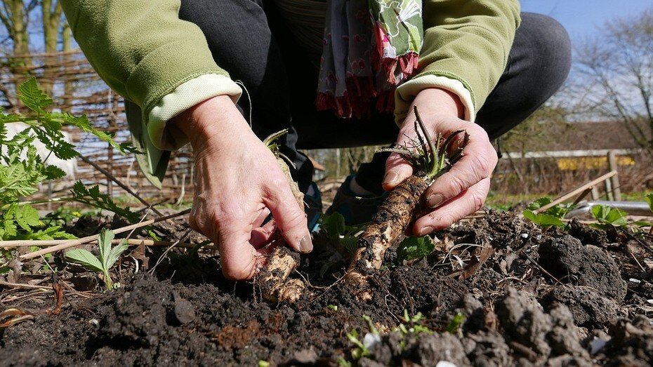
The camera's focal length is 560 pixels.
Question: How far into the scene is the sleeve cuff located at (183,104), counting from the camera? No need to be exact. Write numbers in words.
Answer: fifty-two centimetres

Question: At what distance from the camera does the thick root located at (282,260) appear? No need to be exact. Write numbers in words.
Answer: fifty centimetres

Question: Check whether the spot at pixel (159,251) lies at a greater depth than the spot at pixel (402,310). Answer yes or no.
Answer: yes

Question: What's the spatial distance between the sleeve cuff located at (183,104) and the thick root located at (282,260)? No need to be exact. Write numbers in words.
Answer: seventeen centimetres

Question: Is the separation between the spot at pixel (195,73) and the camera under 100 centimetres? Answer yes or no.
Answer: yes

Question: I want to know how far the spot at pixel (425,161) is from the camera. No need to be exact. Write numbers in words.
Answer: fifty-six centimetres

